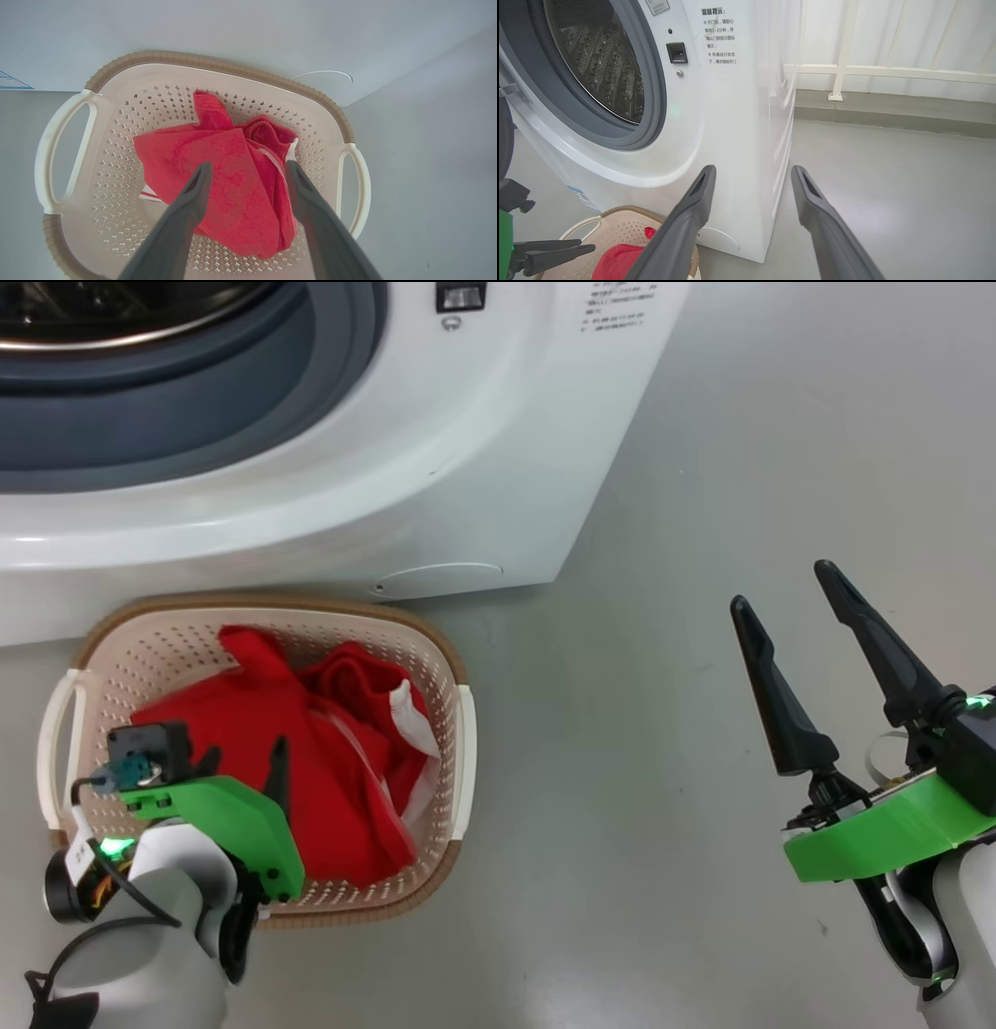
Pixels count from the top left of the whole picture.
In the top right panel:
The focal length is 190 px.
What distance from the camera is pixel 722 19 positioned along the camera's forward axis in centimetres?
15.4

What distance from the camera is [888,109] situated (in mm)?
910

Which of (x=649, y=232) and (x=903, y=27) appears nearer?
(x=649, y=232)

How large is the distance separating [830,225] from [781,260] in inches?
18.05

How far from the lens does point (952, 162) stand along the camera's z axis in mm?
667

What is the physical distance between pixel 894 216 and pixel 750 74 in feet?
1.974

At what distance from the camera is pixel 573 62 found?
40.3 centimetres

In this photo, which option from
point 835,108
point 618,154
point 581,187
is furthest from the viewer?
point 835,108

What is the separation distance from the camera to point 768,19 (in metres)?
0.159

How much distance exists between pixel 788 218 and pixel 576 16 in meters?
0.701

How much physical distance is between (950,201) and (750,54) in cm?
76.1

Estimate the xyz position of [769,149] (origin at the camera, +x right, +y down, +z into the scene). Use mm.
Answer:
(35, 14, 259)

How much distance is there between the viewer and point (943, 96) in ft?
3.072

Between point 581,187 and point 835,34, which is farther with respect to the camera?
point 835,34

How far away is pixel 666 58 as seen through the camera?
21.1 centimetres

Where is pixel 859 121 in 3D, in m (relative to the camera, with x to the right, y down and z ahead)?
(0.578, -0.089, 0.939)

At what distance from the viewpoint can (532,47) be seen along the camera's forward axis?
31.7 cm

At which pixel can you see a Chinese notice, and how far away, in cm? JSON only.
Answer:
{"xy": [717, 36], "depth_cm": 16.3}
